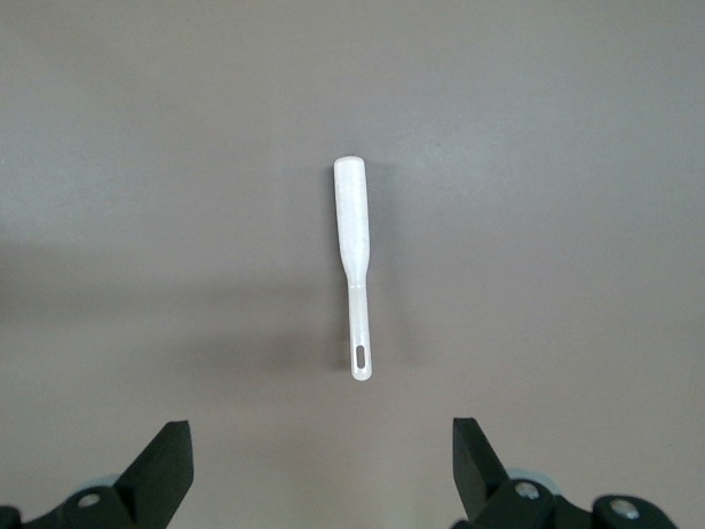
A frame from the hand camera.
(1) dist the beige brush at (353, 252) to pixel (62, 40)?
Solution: Just about 18.9 inches.
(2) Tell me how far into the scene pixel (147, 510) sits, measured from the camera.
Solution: I'd say 4.6 inches.
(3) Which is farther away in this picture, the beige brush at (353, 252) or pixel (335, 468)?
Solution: Pixel (335, 468) is the more distant one.
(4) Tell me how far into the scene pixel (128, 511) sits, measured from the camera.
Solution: It's about 4.3 inches away.
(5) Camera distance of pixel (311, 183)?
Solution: Looks like 23.6 inches.
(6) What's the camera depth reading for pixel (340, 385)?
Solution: Approximately 25.0 inches.
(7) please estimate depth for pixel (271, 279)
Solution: The depth is 24.4 inches.
